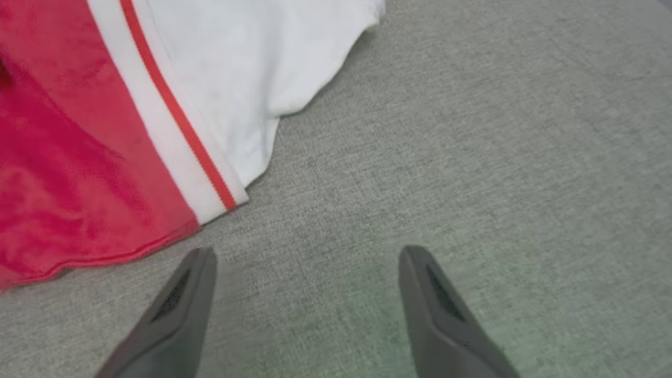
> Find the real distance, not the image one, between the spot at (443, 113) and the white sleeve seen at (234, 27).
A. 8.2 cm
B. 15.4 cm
A.
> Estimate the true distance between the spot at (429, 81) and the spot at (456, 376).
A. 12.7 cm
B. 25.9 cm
A.
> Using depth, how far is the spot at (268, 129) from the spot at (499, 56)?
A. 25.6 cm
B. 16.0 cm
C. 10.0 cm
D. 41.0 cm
C.
